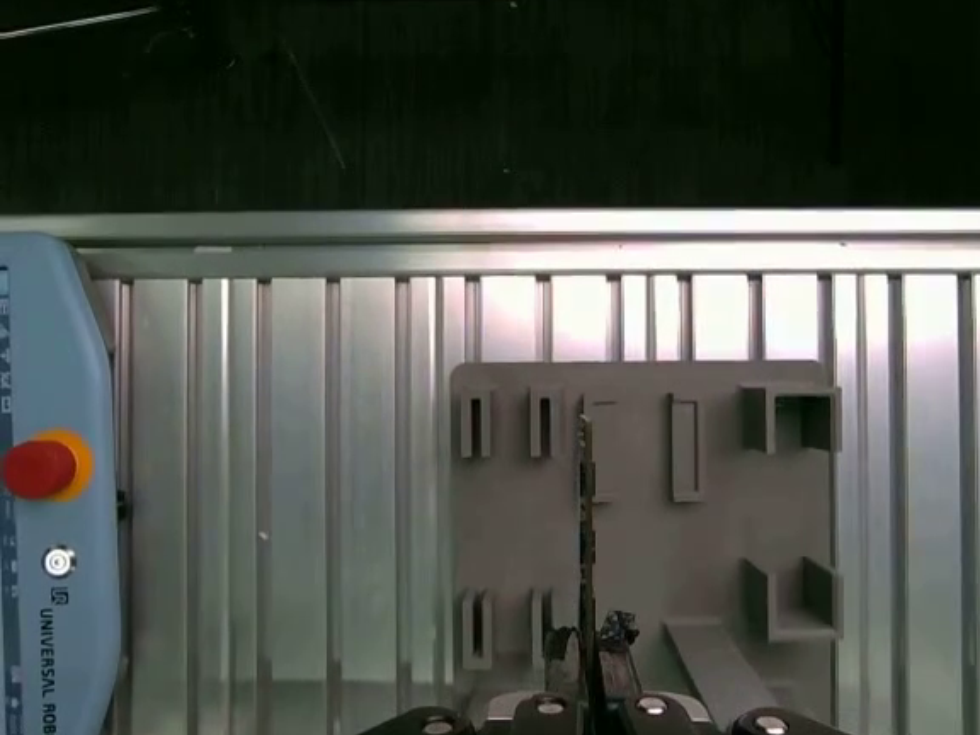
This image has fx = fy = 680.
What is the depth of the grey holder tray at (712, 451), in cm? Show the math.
True span ≈ 20.7 cm
Edge pixels: (455, 545), (831, 541)
Span in the image = √((831 − 455)² + (545 − 541)²) = 376 px
Distance = focal length × true span ÷ span in the image = 680 × 20.7 ÷ 376 = 37.4 cm
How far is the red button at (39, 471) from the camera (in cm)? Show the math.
True span ≈ 2.8 cm
Edge pixels: (39, 441), (39, 499)
Span in the image = 499 − 441 = 58 px
Distance = focal length × true span ÷ span in the image = 680 × 2.8 ÷ 58 = 32.8 cm
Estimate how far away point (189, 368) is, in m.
0.380
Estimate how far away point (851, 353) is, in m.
0.378
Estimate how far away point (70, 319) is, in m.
0.346
